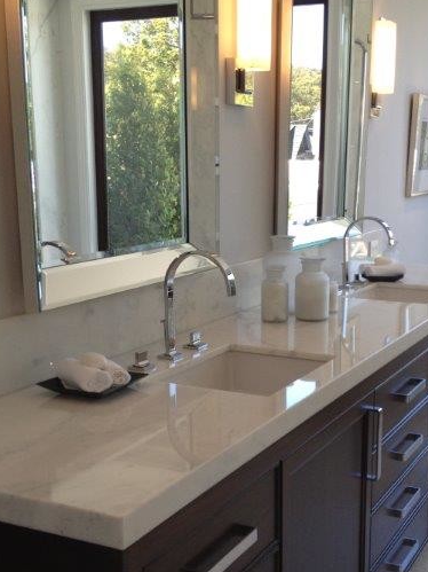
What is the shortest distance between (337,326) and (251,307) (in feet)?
1.28

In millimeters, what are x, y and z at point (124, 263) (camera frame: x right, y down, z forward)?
(-224, -56, 2043)

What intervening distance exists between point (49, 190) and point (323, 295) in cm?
101

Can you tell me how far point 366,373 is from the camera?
6.41 ft

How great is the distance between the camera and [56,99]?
69.9 inches

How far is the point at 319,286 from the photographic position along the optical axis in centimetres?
246

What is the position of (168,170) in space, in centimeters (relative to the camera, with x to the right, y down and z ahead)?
(-12, -31, 221)

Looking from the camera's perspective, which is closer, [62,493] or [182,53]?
[62,493]

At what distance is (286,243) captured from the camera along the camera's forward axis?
2.77 m

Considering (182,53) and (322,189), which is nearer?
(182,53)

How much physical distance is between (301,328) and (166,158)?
24.6 inches

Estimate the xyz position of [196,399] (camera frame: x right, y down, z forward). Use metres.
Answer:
(-0.04, 0.23, 1.64)

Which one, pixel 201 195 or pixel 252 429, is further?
pixel 201 195

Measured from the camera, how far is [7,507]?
1.18 meters

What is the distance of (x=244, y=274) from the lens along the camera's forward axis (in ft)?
8.73

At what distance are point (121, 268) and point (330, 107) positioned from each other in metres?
1.41

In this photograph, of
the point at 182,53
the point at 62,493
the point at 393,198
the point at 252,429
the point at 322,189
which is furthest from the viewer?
the point at 393,198

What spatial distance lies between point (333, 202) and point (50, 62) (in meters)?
1.66

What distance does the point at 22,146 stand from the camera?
66.1 inches

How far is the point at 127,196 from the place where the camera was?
2.04 meters

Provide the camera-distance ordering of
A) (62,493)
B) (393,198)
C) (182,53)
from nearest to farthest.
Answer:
(62,493), (182,53), (393,198)

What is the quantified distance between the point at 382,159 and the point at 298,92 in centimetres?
105

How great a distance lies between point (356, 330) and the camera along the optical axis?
231 cm
